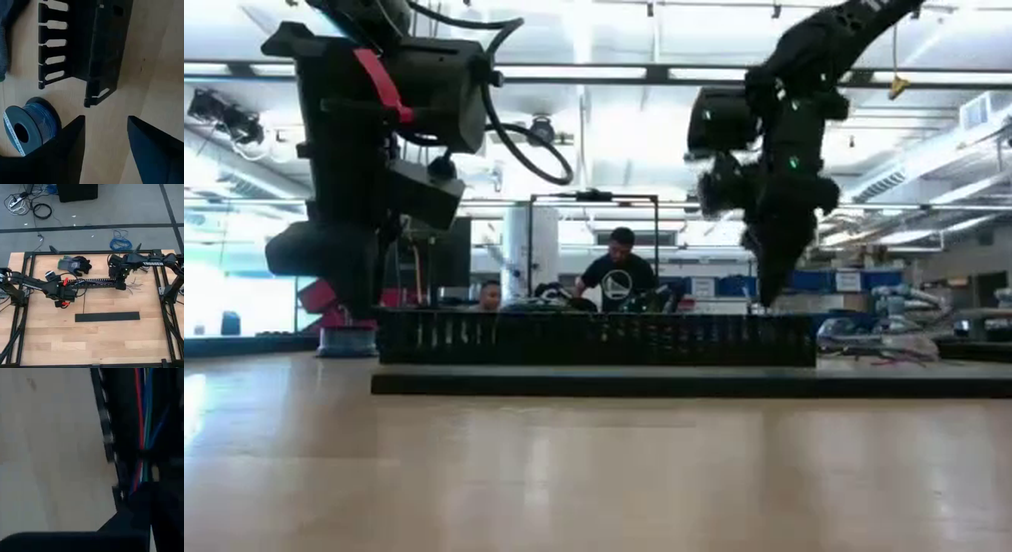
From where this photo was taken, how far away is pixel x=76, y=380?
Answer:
15.9 centimeters
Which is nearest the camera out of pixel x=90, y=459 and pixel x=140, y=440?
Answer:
Pixel x=140, y=440
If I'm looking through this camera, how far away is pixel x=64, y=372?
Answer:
16.0 centimeters
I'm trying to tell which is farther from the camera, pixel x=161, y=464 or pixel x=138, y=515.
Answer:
Pixel x=161, y=464
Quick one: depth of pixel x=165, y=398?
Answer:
13.6 centimeters
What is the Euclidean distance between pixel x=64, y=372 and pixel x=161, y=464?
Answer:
10.4 centimeters
